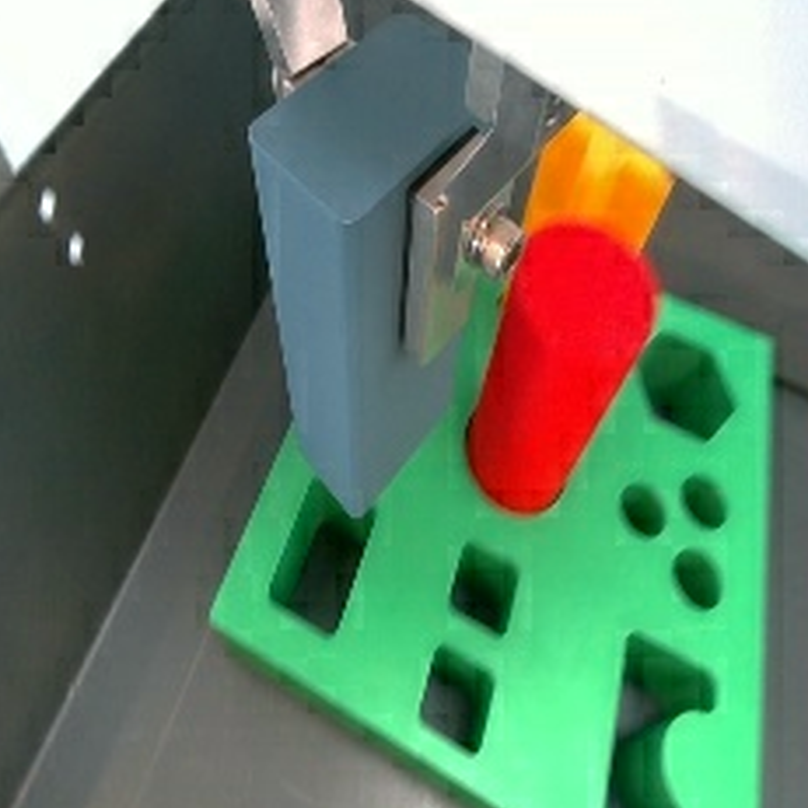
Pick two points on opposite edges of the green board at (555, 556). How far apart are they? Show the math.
True size ≈ 24.7 cm
Endpoints: (241, 549), (765, 562)
Size in the image = √((765 - 241)² + (562 - 549)²) = 524 px
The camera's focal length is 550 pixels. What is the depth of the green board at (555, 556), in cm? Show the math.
Depth = focal length · true size / size in the image = 550 · 24.7 / 524 = 25.9 cm
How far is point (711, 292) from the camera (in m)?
0.349
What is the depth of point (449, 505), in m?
0.266
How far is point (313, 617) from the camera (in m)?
0.290
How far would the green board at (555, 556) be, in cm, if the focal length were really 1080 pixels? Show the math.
Depth = focal length · true size / size in the image = 1080 · 24.7 / 524 = 50.9 cm
